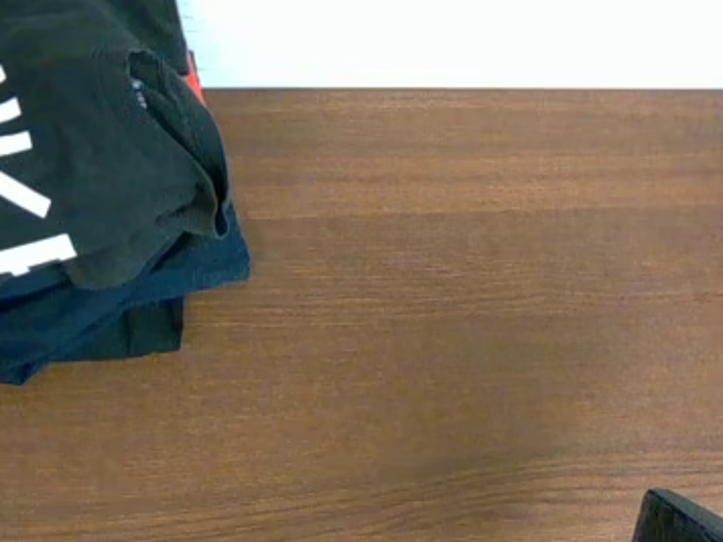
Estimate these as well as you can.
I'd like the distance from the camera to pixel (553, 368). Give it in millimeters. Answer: 577 millimeters
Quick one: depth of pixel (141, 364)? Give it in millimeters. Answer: 513 millimeters
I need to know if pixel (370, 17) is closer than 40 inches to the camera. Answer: yes
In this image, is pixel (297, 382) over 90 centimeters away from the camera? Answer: no
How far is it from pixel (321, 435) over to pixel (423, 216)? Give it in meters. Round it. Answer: 0.23 meters
